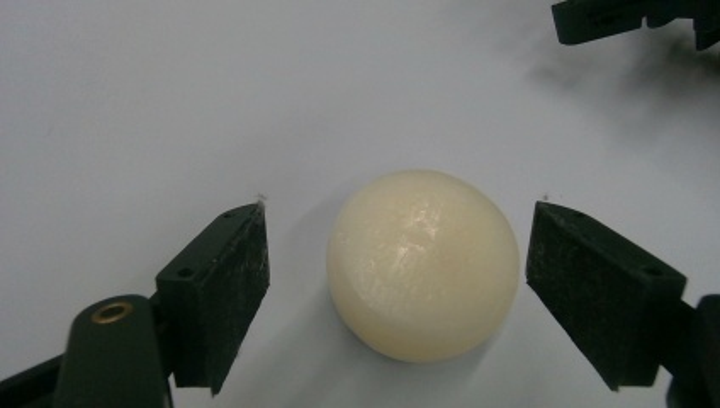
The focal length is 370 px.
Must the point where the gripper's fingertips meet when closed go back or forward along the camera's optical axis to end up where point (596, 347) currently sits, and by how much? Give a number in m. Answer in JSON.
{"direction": "back", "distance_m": 0.039}

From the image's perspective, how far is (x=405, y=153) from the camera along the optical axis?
0.185m

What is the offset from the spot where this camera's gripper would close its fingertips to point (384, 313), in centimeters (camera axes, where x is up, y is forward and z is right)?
(-2.6, 0.0, -0.2)

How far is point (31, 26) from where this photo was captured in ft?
0.744

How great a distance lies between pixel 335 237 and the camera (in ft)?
0.419

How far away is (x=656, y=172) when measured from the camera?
7.34 inches

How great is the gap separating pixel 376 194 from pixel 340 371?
2.53 inches

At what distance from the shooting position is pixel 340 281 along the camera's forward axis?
0.122 metres

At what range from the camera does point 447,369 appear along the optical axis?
13.2 cm

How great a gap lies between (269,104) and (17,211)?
12.2cm

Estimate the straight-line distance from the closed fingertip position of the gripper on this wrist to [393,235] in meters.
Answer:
0.011

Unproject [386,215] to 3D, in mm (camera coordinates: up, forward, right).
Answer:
(-4, 127, 9)

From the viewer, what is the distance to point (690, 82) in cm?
22.6

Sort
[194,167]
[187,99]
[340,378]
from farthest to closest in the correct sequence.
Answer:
1. [187,99]
2. [194,167]
3. [340,378]

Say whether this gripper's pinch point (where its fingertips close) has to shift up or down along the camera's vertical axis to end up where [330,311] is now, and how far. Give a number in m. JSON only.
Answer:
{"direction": "down", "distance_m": 0.034}

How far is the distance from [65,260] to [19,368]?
4.0 centimetres

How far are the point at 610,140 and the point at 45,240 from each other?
0.900ft

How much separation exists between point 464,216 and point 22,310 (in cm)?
16.7

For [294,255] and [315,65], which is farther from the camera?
[315,65]

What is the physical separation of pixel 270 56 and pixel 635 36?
24.4 centimetres

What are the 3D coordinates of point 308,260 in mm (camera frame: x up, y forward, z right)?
(-23, 153, -22)

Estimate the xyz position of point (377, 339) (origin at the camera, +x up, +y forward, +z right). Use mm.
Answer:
(-43, 118, 6)

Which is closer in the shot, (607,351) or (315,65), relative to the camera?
(607,351)

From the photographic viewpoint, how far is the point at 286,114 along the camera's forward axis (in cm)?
19.7

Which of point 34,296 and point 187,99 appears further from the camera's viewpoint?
point 187,99

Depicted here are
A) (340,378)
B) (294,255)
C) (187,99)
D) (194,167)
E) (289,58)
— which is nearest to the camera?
(340,378)

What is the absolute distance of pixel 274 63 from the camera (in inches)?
8.58
